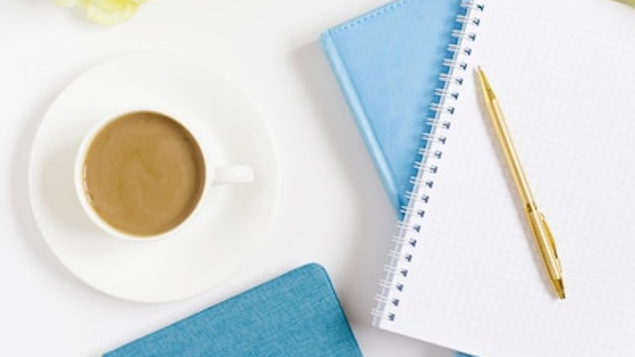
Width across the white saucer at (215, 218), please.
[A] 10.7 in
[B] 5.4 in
B
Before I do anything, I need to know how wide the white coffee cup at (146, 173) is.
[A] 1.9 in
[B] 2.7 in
B
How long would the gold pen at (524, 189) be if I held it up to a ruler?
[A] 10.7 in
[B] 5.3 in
B
